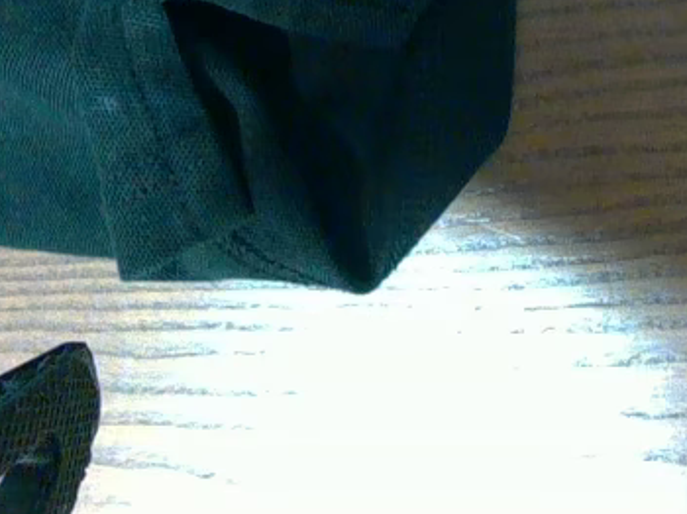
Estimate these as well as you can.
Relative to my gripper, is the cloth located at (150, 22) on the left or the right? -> left
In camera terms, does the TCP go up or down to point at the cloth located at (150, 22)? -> up
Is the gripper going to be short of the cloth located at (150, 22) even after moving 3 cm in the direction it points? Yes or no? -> Yes.
